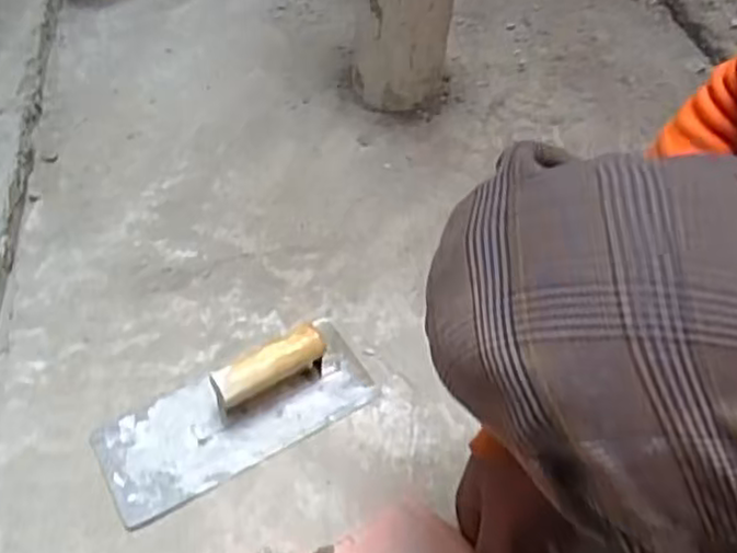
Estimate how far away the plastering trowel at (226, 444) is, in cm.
64.1
